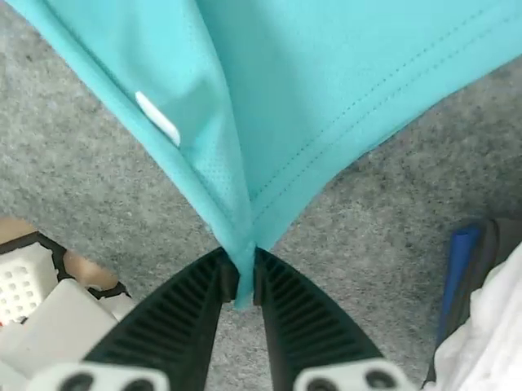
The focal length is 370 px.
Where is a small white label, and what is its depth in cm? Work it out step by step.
Position in the image: (157, 117)
Endpoints: (134, 94), (179, 140)
Size in pixels = √((179 − 134)² + (140 − 94)²) = 64 px
True size ≈ 2.2 cm
Distance from the camera = focal length × true size ÷ size in pixels = 370 × 2.2 ÷ 64 = 12.7 cm
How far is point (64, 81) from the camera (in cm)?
15.6
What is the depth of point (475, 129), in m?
0.144
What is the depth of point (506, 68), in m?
0.132
